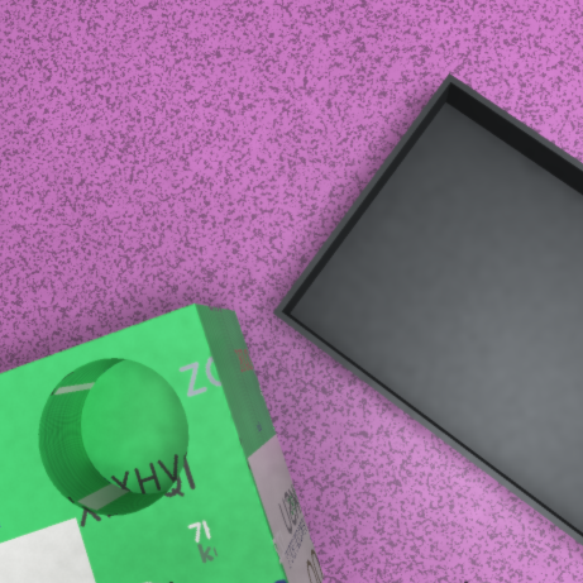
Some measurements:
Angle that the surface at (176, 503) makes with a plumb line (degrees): 90
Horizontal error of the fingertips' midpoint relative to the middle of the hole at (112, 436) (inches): 3.0
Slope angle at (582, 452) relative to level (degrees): 0
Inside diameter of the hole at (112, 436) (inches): 2.0
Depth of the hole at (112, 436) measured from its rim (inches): 1.1
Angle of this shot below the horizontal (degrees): 80
